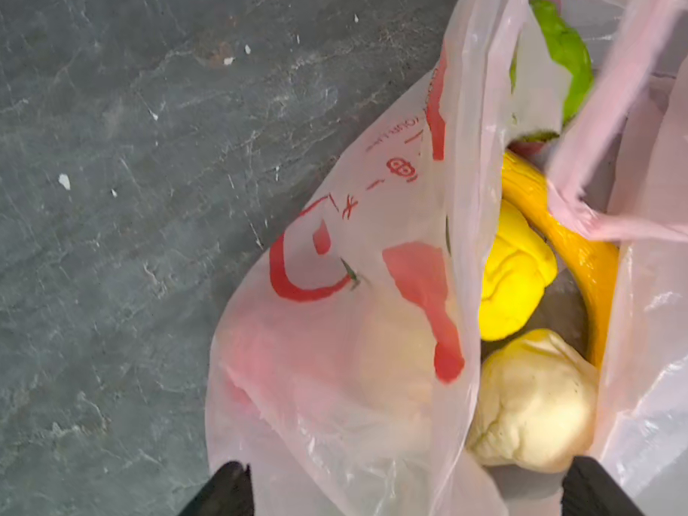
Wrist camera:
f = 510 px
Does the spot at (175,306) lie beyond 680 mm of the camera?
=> nope
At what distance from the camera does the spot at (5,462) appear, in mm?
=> approx. 373 mm
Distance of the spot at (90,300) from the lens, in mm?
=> approx. 357 mm
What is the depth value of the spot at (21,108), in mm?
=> approx. 358 mm
